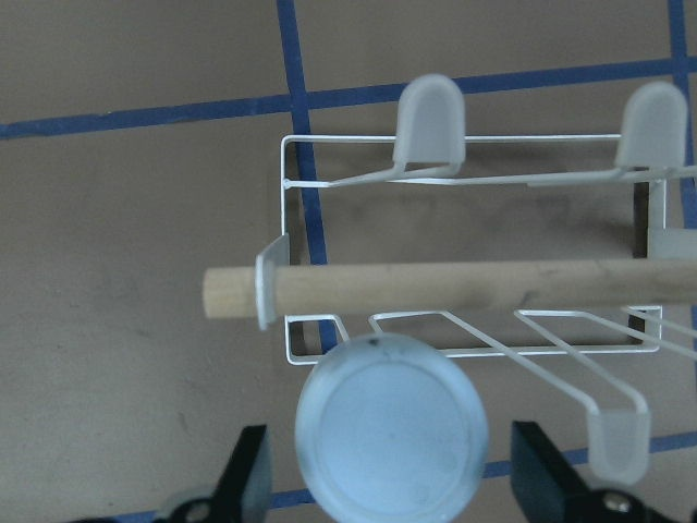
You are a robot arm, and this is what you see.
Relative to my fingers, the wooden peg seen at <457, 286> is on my right.
